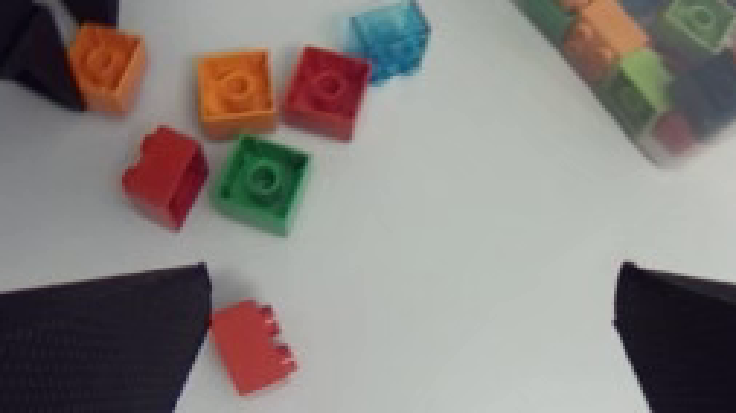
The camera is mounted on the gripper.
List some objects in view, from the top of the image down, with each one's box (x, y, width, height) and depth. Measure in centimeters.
- blue translucent toy brick: [349, 0, 82, 84]; 28.8 cm
- red toy brick: [282, 47, 90, 96]; 29.0 cm
- green toy brick: [599, 49, 73, 85]; 29.7 cm
- red toy brick: [122, 125, 87, 105]; 24.3 cm
- green toy brick: [215, 134, 96, 102]; 26.9 cm
- red toy brick: [209, 300, 88, 96]; 22.0 cm

